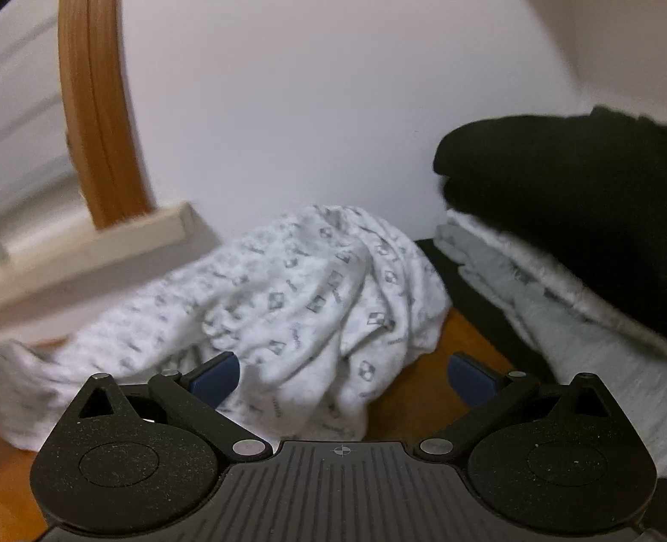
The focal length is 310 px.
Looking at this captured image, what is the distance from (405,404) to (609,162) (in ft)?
0.689

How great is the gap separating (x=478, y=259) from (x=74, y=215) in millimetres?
464

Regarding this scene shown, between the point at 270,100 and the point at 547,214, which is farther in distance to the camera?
the point at 270,100

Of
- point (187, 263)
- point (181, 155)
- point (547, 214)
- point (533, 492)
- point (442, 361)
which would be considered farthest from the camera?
point (187, 263)

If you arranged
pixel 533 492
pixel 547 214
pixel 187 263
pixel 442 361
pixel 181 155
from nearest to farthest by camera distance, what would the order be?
pixel 533 492
pixel 547 214
pixel 442 361
pixel 181 155
pixel 187 263

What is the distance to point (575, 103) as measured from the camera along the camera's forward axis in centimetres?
33.5

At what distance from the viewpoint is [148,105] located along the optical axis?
9.13 inches

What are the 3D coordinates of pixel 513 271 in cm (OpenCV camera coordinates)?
(14.6, -0.1, 23.2)

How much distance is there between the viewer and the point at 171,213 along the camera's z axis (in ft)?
0.850

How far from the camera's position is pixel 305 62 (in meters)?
0.256

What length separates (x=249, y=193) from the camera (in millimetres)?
299

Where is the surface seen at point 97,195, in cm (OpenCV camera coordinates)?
(-22.7, -7.4, 24.1)

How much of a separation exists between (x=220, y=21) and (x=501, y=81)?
0.321 metres

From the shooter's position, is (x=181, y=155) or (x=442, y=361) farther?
(x=181, y=155)

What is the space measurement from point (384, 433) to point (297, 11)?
1.167 ft

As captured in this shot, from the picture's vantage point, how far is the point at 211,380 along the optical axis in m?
0.102

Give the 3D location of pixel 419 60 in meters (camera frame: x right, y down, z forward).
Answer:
(0.088, -0.222, 0.277)

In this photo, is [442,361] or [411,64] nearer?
[442,361]

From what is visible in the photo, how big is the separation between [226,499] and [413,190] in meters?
0.346

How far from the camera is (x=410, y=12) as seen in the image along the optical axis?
24.9 cm

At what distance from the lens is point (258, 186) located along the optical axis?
299mm

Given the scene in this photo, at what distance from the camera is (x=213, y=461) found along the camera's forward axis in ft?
0.158

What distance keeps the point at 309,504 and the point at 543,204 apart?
0.226 meters
